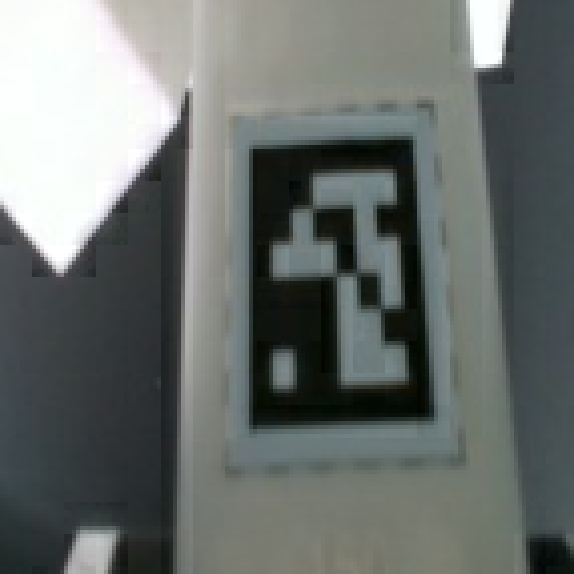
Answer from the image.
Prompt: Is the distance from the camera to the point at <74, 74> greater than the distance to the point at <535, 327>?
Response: No

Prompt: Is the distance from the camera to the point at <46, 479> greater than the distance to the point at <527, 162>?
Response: Yes

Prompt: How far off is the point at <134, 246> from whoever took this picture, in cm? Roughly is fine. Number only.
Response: 25

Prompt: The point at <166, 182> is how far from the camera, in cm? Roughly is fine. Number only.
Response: 24

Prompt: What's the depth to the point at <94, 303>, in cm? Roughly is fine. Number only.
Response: 26

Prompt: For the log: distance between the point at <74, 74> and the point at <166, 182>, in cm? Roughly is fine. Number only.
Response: 12

